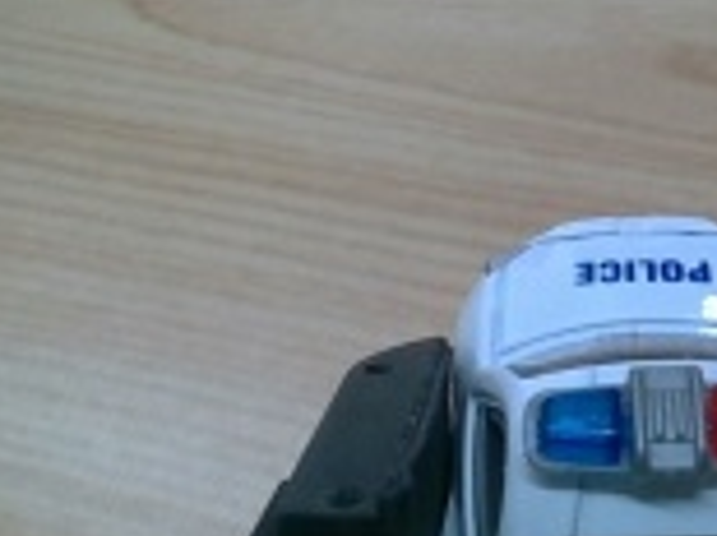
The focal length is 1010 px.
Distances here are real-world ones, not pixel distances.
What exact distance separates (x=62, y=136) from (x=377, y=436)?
0.356ft

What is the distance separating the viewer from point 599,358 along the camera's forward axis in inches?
3.24

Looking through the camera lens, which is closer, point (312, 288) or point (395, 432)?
point (395, 432)

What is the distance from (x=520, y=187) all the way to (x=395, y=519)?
0.08m

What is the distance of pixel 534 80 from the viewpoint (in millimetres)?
149

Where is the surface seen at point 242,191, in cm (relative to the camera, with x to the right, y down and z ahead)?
(-1.6, -1.1, 15.3)

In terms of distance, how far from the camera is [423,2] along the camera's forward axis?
0.16 meters

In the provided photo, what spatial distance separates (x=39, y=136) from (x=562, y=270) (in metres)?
0.11

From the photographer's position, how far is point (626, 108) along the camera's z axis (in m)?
0.14

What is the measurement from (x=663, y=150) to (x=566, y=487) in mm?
76

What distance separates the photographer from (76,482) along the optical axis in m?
0.14

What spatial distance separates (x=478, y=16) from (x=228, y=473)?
79mm

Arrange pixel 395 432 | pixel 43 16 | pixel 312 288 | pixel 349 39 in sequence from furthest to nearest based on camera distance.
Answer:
1. pixel 43 16
2. pixel 349 39
3. pixel 312 288
4. pixel 395 432

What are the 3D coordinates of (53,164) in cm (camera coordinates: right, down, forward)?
(-4.5, -1.5, 16.8)

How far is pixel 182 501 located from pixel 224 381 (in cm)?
1.7

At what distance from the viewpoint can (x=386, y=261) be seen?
0.458 feet

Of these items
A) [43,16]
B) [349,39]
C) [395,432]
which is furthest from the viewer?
[43,16]

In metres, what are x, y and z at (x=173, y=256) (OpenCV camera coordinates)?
(-0.025, -0.001, 0.151)

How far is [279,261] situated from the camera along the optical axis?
0.14 metres

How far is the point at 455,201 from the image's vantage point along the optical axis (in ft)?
0.47

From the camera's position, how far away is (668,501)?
7.0 centimetres
